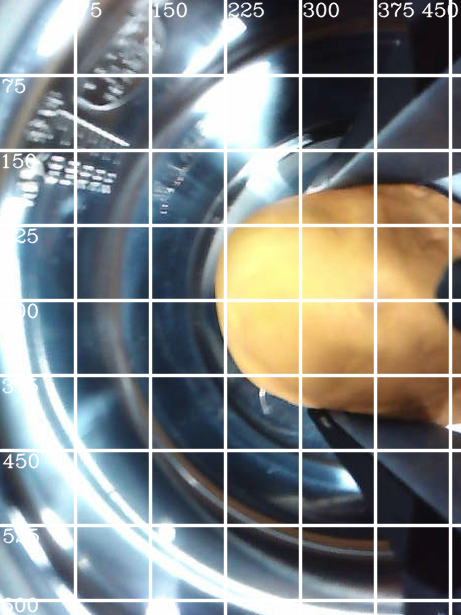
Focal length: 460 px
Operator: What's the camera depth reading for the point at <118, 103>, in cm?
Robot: ~11.7 cm
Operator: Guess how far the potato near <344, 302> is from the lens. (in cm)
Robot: ~8.7 cm
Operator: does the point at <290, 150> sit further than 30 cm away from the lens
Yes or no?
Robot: no
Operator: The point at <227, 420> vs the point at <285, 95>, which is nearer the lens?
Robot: the point at <285, 95>
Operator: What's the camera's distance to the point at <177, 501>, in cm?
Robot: ~14.2 cm
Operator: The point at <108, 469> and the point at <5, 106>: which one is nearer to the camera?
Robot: the point at <5, 106>
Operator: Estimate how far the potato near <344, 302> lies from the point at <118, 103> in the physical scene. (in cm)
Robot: ~7.8 cm
